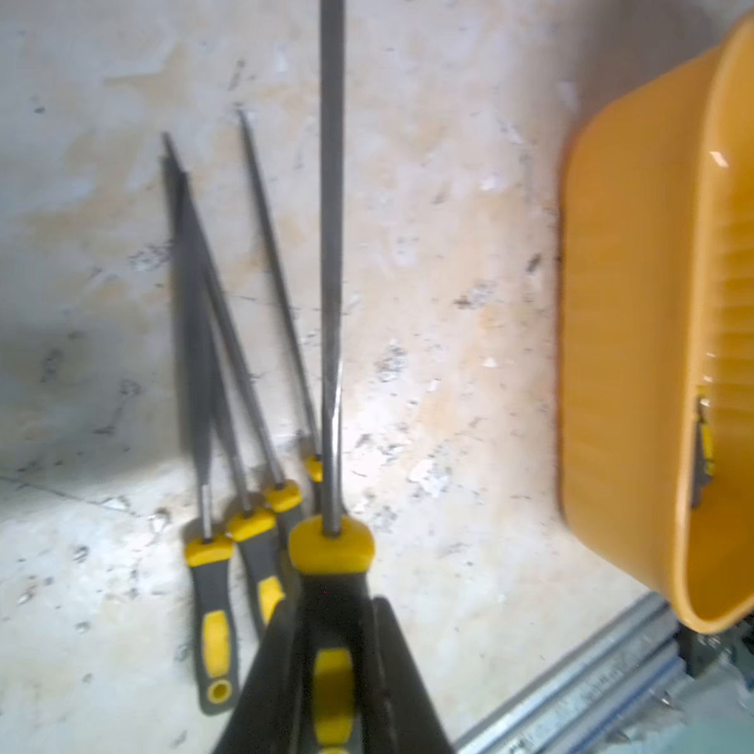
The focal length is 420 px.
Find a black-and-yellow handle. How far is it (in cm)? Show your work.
Location: (217, 672)
Endpoints: (209, 541), (215, 714)
Span in pixels = sqrt((215 - 209)^2 + (714 - 541)^2) = 173 px
Actual span: about 6.0 cm
Depth = focal length * actual span / span in pixels = 420 * 6.0 / 173 = 14.6 cm
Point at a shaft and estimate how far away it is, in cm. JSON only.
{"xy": [335, 517], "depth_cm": 9.2}
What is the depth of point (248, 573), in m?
0.154
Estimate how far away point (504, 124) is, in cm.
19.0
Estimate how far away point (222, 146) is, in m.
0.142
